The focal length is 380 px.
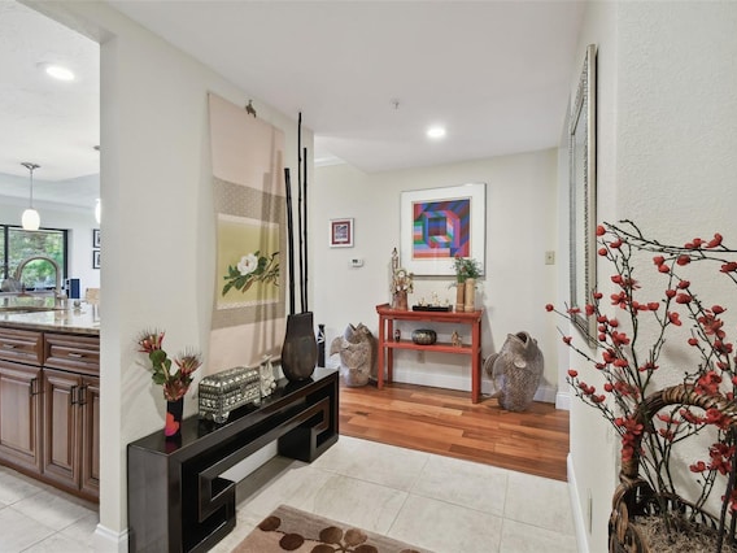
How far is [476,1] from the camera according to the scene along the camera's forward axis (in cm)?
156

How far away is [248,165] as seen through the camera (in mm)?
2264

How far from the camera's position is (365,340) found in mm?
4105

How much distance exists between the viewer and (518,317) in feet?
12.1

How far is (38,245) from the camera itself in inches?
257

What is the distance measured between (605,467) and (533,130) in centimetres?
255

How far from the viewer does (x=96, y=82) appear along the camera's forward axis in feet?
7.81

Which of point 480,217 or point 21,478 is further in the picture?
point 480,217

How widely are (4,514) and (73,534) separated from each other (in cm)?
47

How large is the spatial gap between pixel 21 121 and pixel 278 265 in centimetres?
244

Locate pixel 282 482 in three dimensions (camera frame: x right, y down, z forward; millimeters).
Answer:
(-509, 1215, 2262)

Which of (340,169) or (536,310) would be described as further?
(340,169)

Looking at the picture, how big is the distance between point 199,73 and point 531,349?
3.17 m

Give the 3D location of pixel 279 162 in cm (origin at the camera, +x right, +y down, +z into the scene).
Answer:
(-59, -76, 255)

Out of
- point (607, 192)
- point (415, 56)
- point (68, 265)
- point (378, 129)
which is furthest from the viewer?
point (68, 265)

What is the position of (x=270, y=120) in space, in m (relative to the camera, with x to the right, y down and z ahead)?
(-0.64, -1.02, 2.49)

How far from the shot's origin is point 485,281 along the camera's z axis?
3.83m

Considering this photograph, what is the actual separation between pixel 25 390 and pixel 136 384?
0.98m

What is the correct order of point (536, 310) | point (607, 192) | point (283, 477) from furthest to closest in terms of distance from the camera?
1. point (536, 310)
2. point (283, 477)
3. point (607, 192)

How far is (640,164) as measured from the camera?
991 mm

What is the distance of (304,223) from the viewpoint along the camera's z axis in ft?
8.89

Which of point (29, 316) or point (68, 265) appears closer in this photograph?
point (29, 316)

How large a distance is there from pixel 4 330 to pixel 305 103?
7.27 ft
